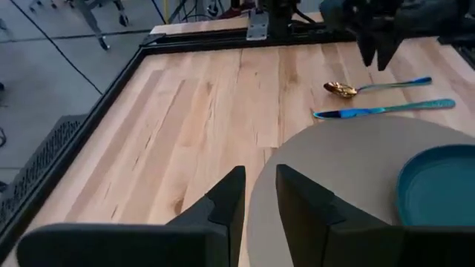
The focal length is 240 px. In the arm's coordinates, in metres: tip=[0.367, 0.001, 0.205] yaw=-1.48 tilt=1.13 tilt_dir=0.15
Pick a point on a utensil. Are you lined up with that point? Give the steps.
Utensil: pixel (441, 103)
Going straight down, the gripper lands: below the picture
Error right in the picture ~ 0.308 m
Error up in the picture ~ 0.259 m
Picture right, in the arm's axes = (cos(yaw), sin(yaw)) = (cos(-1.48), sin(-1.48)) = (0.091, -0.996)
Picture up, in the arm's axes = (-sin(yaw), cos(yaw)) = (0.996, 0.091)
Move = error right * picture right + error up * picture up = 0.308 * (0.091, -0.996) + 0.259 * (0.996, 0.091) = (0.286, -0.283) m
Goal = tip + move = (0.367, 0.001) + (0.286, -0.283) = (0.653, -0.282) m
Length of the move = sqrt(0.286**2 + (-0.283)**2) = 0.402 m
Lined up (within 0.02 m)? 0.402 >= 0.02, so no
